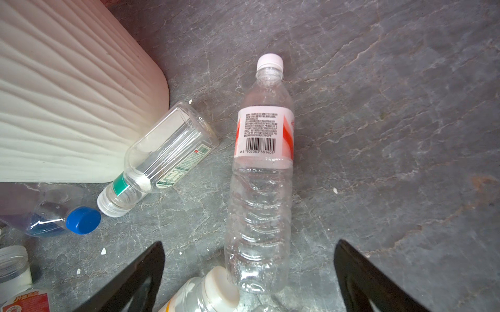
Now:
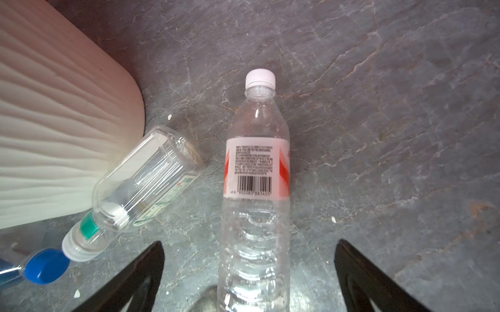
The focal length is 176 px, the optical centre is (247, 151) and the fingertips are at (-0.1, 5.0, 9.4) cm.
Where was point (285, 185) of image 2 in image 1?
[288, 148]
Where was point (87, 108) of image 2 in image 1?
[127, 84]
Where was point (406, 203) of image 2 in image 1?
[406, 176]
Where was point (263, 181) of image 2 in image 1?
[268, 141]
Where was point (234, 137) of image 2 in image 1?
[244, 107]
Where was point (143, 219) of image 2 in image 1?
[164, 181]
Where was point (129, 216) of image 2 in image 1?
[154, 176]
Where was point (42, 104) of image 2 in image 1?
[96, 73]
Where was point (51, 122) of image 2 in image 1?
[101, 88]
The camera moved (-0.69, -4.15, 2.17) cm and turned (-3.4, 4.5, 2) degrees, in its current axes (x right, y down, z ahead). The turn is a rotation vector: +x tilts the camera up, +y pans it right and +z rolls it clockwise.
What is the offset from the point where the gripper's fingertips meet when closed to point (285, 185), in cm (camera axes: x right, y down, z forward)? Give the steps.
Same point in image 1: (288, 148)
Lens distortion: small
Without the rotation = (288, 148) rotated by (3.4, -4.5, -2) degrees = (273, 136)
Disparity in y = 136 - 185 = -49 px
Pixels from centre = 136 - 151 = -15 px
Depth = (focal length * move down - pixels from centre * move ahead) / disparity = (176 * (-4.15) - (-15) * 2.17) / (-49) = (-730.4 - (-32.55)) / (-49) = -697.85 / (-49) = 14.2 cm
Right of the camera = (x - centre x) * depth / focal length = (285 - 247) * 14.2 / 176 = 3.1 cm
Down from the camera = (y - centre y) * depth / focal length = (185 - 151) * 14.2 / 176 = 2.7 cm
From the fingertips = (right, down, depth) - fingertips = (3.1, 2.7, 14.2) - (-0.1, 5.0, 9.4) = (3.2, -2.3, 4.8) cm
If I closed now, would that point be between the fingertips? no
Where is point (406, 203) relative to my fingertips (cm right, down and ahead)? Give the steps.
Same point in image 1: (406, 176)
Lens distortion: small
Without the rotation = (406, 176) rotated by (3.4, -4.5, -2) degrees = (382, 159)
Disparity in y = 159 - 203 = -44 px
Pixels from centre = 159 - 151 = 8 px
Depth = (focal length * move down - pixels from centre * move ahead) / disparity = (176 * (-4.15) - 8 * 2.17) / (-44) = (-730.4 - 17.36) / (-44) = -747.76 / (-44) = 17.0 cm
Right of the camera ≈ 15.5 cm
Down from the camera ≈ 4.8 cm
From the fingertips = (right, down, depth) - fingertips = (15.5, 4.8, 17.0) - (-0.1, 5.0, 9.4) = (15.6, -0.2, 7.6) cm
If I closed now, would that point be between the fingertips? no
